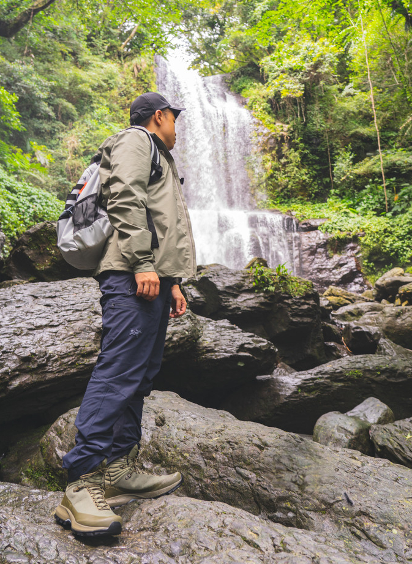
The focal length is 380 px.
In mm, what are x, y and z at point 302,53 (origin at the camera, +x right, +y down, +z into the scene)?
(3947, -9325, 15631)

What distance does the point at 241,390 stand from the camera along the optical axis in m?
5.13

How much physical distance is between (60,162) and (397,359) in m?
14.8

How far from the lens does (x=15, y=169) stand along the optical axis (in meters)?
12.4

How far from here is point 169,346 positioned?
4.12 metres

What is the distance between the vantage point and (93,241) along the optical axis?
2046 millimetres

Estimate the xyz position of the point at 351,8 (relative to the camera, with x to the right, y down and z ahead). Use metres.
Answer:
(4.12, -7.73, 10.86)

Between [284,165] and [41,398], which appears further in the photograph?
[284,165]

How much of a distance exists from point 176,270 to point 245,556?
1.36 m

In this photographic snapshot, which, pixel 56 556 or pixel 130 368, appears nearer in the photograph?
pixel 56 556

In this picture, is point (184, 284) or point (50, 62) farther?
point (50, 62)

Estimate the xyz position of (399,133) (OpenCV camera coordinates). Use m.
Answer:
(7.15, -5.49, 14.13)

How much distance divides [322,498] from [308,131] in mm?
17605

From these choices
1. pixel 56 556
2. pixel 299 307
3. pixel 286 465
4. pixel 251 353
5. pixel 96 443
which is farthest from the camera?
pixel 299 307

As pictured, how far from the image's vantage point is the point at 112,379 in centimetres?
185

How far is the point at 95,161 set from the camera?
2.32 metres

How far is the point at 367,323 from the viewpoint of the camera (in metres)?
7.88

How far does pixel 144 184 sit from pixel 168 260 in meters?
0.43

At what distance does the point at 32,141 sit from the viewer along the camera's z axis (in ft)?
49.9

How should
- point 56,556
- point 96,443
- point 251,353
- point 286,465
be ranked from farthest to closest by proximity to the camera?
point 251,353 > point 286,465 > point 96,443 > point 56,556

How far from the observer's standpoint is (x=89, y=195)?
2.12 meters

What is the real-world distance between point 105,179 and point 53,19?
1666cm

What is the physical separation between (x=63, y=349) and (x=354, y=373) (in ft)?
12.0
